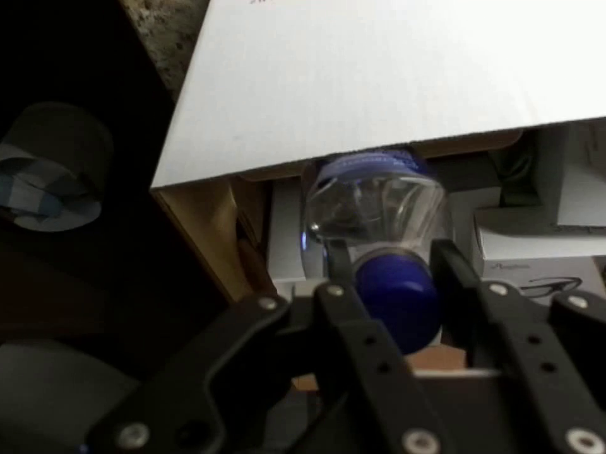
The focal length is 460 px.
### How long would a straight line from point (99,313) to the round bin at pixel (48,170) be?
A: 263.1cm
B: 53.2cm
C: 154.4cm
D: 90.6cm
B

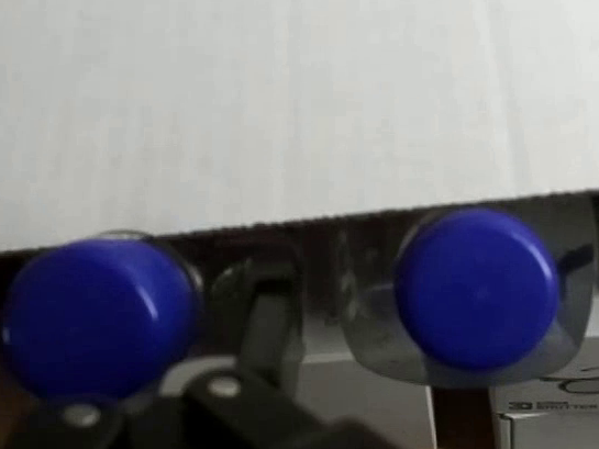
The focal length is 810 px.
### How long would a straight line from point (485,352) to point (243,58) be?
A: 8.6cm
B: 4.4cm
A

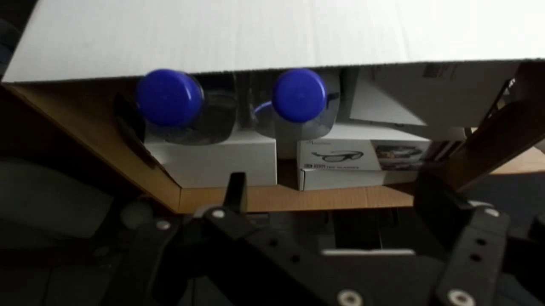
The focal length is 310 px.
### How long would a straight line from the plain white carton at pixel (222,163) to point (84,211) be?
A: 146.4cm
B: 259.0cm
B

